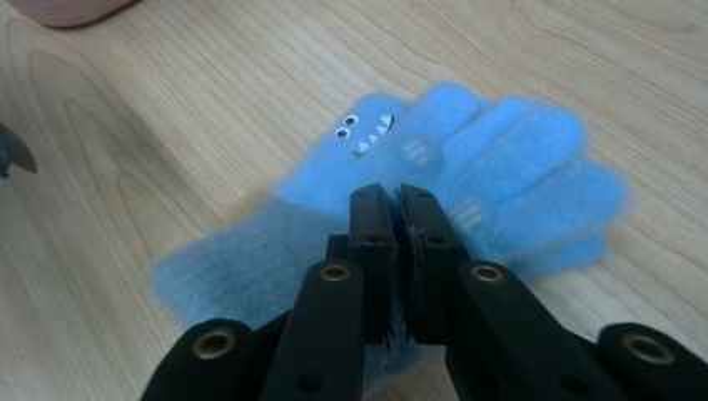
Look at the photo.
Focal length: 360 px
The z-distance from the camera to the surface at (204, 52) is 7 inches.
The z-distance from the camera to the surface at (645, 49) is 6 inches.
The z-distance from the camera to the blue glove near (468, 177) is 4 inches.
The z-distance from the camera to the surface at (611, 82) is 6 inches.
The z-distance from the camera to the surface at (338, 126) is 5 inches.
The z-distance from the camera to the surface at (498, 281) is 3 inches.
